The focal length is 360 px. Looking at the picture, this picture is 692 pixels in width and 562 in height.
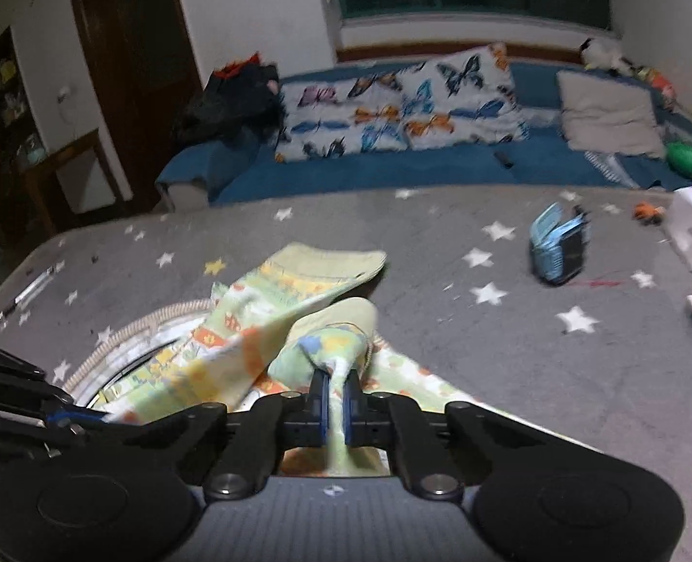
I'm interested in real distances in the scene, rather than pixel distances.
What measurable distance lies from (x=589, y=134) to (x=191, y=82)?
2153 mm

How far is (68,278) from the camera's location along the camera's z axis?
1.268 feet

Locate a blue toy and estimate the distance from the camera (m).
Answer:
(558,247), 0.233 m

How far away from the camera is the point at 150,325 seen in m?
0.280

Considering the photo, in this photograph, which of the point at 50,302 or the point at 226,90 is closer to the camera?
the point at 50,302

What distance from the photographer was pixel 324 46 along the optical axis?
159.1cm

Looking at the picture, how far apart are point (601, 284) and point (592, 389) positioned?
4.15 inches

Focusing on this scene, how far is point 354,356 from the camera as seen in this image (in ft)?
0.438

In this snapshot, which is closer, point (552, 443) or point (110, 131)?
point (552, 443)

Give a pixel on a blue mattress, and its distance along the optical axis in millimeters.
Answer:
[382, 165], 1327 millimeters

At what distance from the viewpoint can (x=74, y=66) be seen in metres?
1.623

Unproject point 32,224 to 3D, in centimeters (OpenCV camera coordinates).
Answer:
(-310.9, -60.0, 252.8)

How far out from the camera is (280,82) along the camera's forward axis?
1631 mm

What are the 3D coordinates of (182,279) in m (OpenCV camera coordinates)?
(-0.159, -0.002, 0.328)

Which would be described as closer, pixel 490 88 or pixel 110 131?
pixel 490 88

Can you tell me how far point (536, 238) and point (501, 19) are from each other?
90.69 inches

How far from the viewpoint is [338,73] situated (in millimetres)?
1553

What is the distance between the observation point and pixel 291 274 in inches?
10.83

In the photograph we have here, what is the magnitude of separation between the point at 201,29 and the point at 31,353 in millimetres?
2001
